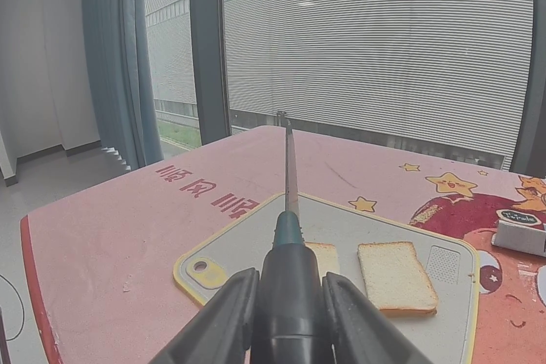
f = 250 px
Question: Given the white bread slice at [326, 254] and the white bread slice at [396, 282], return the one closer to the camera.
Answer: white bread slice at [396, 282]

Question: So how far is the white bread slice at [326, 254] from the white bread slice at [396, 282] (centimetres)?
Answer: 6.7

